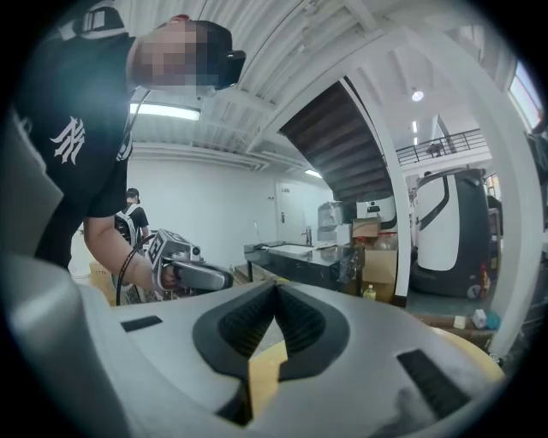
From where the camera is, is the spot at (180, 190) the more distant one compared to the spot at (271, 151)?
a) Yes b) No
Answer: b) No
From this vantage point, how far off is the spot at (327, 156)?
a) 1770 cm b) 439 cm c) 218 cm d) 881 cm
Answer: c) 218 cm
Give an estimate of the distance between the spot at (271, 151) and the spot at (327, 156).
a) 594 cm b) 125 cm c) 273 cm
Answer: b) 125 cm
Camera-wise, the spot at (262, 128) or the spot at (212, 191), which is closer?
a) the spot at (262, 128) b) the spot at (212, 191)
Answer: a) the spot at (262, 128)
